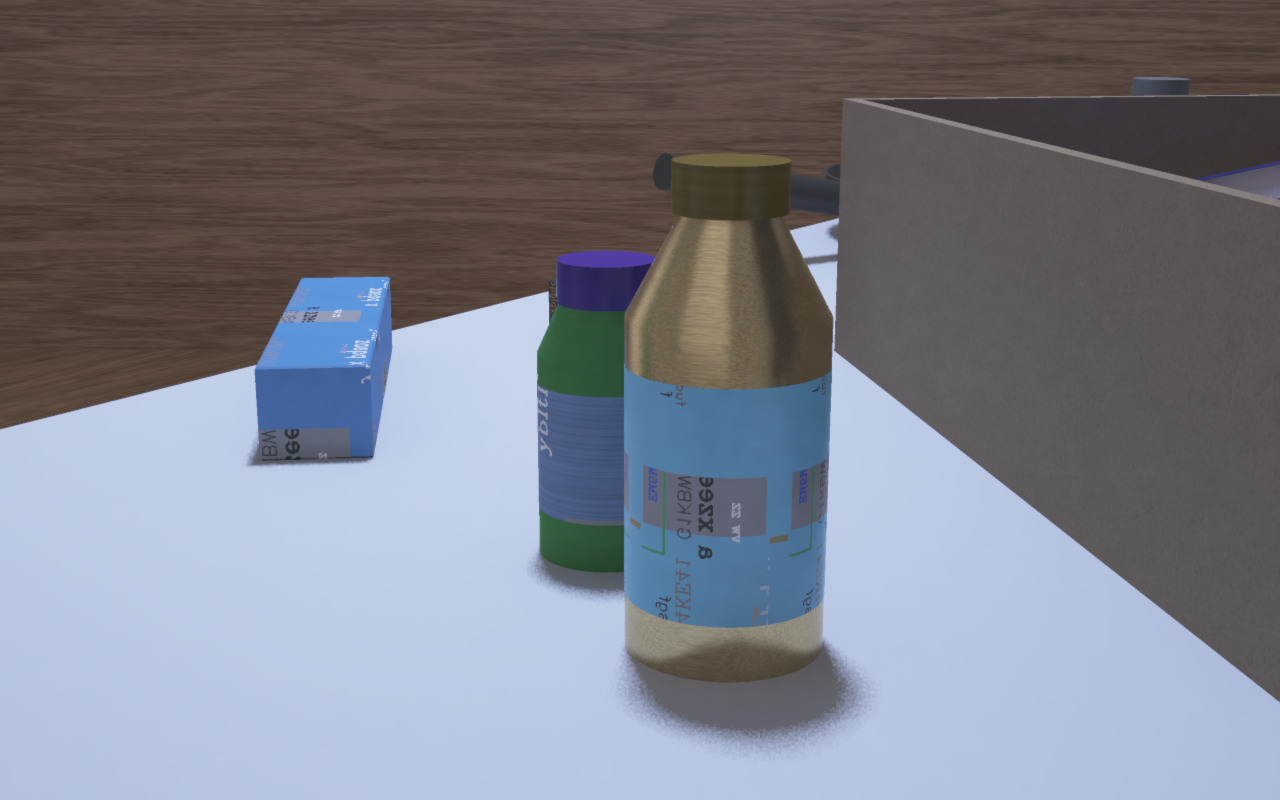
| the box near (326, 371) observed depth | 0.583 m. |
| nearest pick (the surface at (757, 384), the bottle near (585, 410)) | The surface at (757, 384). |
| the surface at (654, 532) or the surface at (619, 72) in front | The surface at (654, 532). |
| lens-to-surface at (348, 303) distance | 0.695 m. |
| distance from camera to the surface at (1035, 170) | 0.527 m. |
| estimated depth of the surface at (1, 325) | 4.414 m. |
| measured depth of the surface at (1194, 88) | 4.108 m. |
